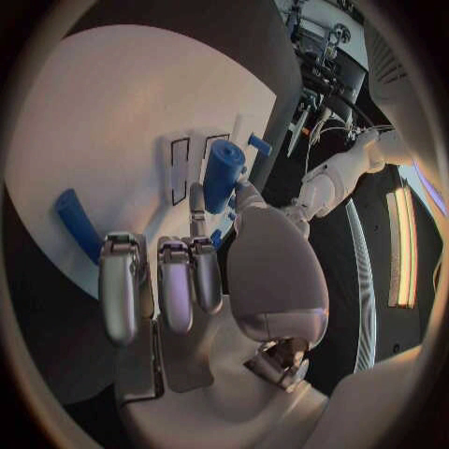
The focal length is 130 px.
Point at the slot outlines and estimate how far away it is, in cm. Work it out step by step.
Pixel: (179, 169)
Edge pixels: (180, 139), (180, 202)
Size in the image = 202 - 139 = 63 px
Actual size: about 5.5 cm
Distance from the camera = focal length * actual size / size in the image = 130 * 5.5 / 63 = 11.3 cm
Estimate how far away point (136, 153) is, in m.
0.076
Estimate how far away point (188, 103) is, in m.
0.088
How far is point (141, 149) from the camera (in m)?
0.078
